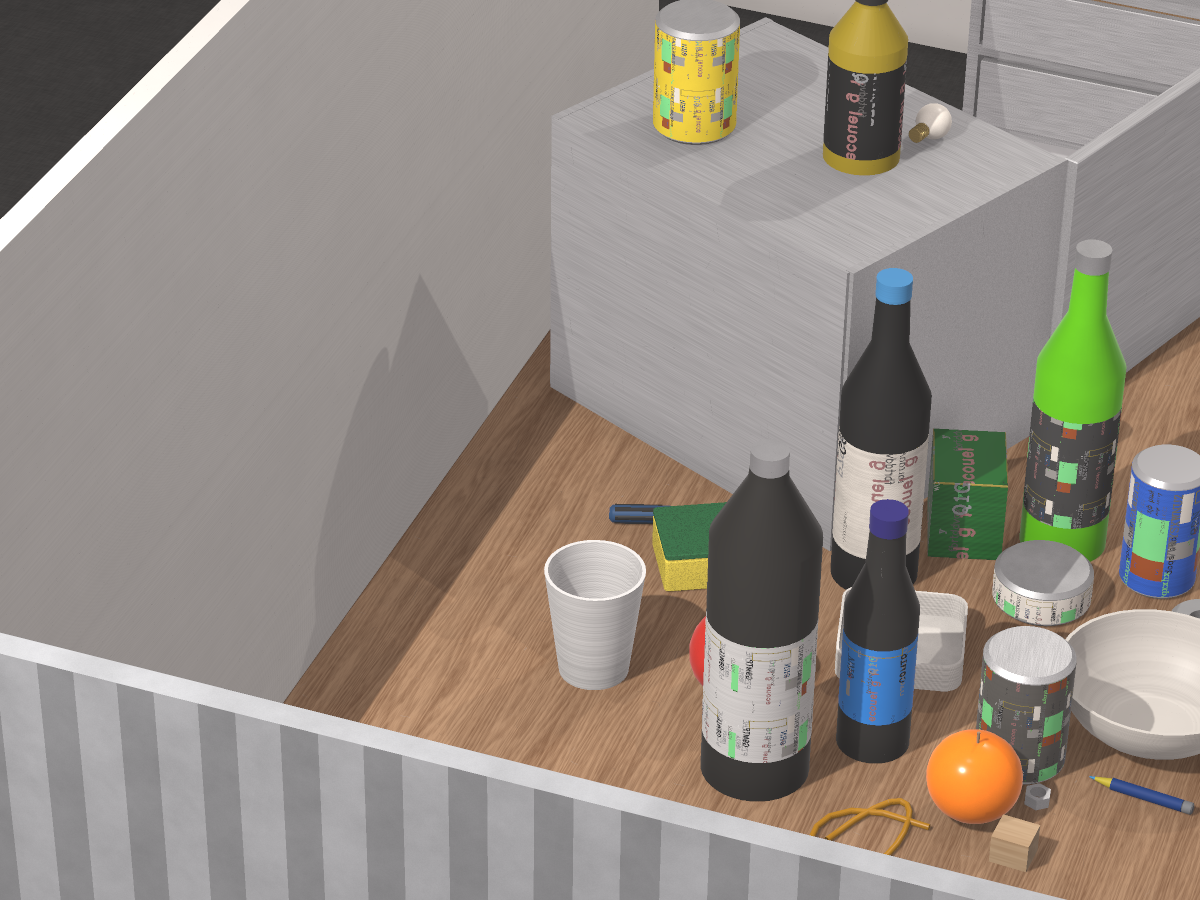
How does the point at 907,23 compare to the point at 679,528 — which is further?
the point at 907,23

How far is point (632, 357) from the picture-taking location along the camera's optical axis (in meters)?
3.15

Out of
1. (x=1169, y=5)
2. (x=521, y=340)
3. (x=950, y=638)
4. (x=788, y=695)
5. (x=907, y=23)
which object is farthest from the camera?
(x=907, y=23)

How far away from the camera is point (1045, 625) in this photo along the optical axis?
296.5cm

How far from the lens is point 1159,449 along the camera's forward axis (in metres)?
2.98

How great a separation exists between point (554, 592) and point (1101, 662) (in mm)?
461

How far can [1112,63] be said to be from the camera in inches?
172.63

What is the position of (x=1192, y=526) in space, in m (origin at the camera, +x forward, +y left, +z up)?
(2.962, -0.505, -0.065)

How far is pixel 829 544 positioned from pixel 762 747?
0.35 metres

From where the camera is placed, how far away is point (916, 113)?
122.74 inches

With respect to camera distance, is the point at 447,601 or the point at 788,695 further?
the point at 447,601

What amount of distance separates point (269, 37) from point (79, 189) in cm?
31.3

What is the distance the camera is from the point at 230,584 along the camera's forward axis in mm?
2853

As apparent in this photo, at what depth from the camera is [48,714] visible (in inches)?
90.71

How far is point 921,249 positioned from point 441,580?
50.2cm

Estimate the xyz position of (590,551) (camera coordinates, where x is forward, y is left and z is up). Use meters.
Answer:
(2.892, 0.008, -0.084)

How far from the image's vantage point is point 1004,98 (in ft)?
14.67
